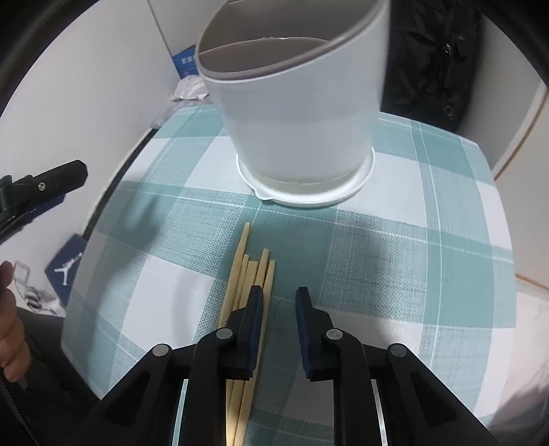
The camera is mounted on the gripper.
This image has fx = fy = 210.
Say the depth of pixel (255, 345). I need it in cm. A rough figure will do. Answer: 8 cm
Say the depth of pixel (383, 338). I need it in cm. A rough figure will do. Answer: 11 cm
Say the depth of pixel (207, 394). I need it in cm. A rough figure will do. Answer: 5 cm
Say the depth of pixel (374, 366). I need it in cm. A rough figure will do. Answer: 6 cm
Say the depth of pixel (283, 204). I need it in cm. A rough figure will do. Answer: 16 cm
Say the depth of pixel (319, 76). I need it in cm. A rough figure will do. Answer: 7 cm
